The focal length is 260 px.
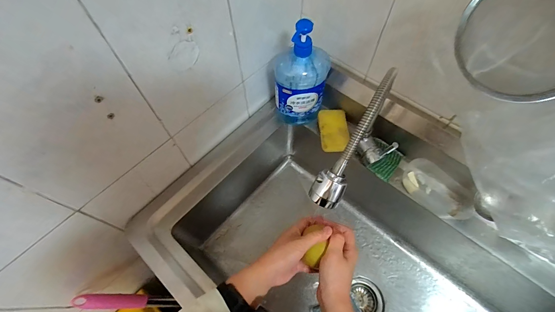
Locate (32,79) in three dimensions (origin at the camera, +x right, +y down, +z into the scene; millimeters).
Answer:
(-277, -86, 289)

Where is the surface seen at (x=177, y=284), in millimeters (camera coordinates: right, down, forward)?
(-194, 249, 495)

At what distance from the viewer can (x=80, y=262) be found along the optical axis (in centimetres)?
52.9

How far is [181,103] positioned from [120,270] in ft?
1.609

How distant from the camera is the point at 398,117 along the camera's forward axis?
802mm

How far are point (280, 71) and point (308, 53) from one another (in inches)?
2.71

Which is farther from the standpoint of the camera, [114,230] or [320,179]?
[114,230]

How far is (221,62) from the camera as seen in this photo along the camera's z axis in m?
0.501

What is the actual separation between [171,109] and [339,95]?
1.308ft

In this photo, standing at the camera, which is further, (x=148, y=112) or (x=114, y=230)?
(x=114, y=230)

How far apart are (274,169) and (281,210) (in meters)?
0.135

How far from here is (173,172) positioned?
1.891 ft

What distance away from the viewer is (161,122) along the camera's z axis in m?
0.470

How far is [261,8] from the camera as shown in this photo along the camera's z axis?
49.8 cm

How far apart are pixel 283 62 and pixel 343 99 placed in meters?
0.187

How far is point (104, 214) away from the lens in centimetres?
48.8

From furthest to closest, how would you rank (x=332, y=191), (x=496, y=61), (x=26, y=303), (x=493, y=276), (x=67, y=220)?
(x=493, y=276) → (x=26, y=303) → (x=67, y=220) → (x=332, y=191) → (x=496, y=61)

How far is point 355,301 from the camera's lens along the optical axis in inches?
26.71

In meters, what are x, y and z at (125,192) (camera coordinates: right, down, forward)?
(-0.297, 0.072, 0.501)

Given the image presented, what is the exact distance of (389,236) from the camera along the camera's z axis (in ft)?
2.440

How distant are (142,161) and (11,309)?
352mm

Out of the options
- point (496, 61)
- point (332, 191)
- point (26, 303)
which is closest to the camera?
point (496, 61)

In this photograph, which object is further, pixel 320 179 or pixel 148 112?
pixel 148 112
